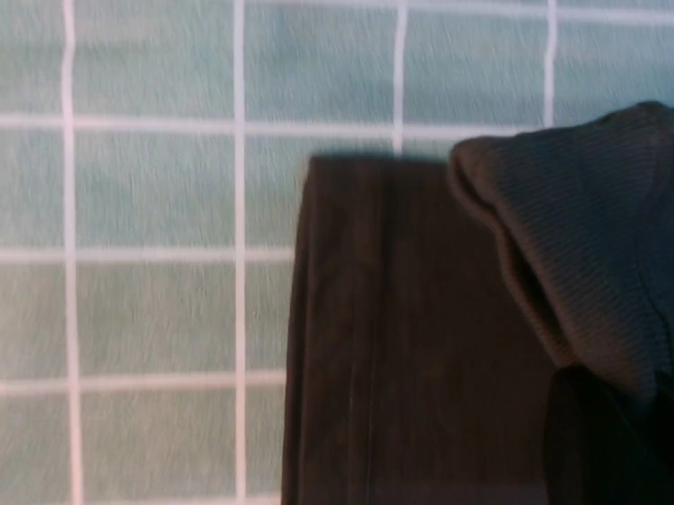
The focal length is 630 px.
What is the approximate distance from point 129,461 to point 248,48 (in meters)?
0.122

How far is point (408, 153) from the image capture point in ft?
0.616

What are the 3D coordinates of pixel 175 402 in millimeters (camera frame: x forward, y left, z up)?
(184, 46, -43)

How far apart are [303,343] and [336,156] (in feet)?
0.183

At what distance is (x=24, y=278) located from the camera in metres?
0.179

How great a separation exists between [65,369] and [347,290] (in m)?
0.082

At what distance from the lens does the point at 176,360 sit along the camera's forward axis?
183 millimetres

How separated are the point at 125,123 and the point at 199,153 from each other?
2.1cm

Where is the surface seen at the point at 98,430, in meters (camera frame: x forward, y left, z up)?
(0.182, 0.067, -0.050)

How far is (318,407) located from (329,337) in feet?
0.067

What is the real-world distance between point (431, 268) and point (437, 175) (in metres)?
0.028

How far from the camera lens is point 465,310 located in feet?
0.614

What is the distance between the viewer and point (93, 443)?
0.182m

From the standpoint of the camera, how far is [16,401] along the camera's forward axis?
0.592 feet

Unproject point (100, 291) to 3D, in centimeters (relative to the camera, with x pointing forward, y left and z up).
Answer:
(18.1, 6.6, -1.1)

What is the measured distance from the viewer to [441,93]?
18.9cm

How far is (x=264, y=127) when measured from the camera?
18.3 centimetres

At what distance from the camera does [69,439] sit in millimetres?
182

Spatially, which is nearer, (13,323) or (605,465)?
(605,465)

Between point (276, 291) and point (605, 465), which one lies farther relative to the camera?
point (276, 291)
